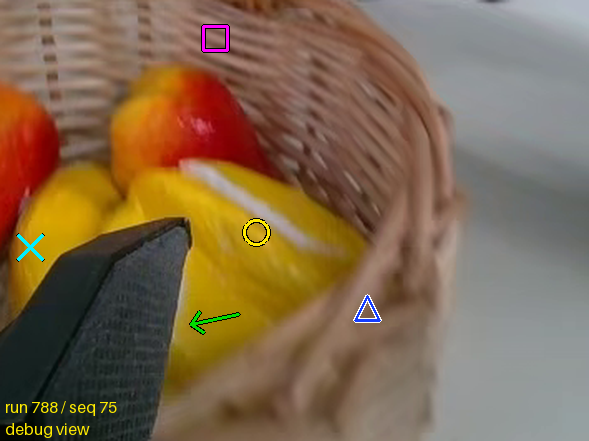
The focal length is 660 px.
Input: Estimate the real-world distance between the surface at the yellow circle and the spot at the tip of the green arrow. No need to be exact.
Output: roughly 31 millimetres
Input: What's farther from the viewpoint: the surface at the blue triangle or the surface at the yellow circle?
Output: the surface at the yellow circle
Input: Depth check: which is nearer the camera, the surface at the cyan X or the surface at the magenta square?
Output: the surface at the cyan X
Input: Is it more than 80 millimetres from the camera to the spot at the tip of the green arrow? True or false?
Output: true
